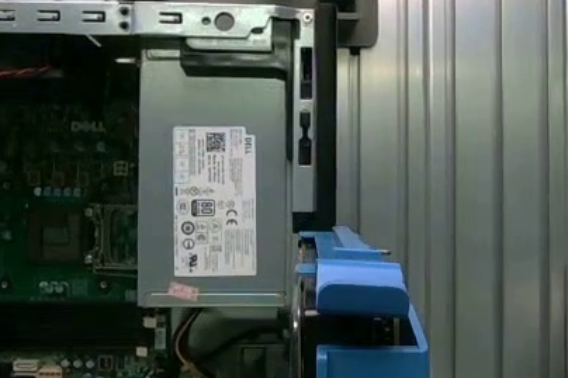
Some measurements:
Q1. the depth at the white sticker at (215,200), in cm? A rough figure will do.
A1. 29 cm.

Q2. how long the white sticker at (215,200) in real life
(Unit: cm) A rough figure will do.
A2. 8 cm.

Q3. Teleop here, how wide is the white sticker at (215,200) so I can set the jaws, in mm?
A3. 42 mm.

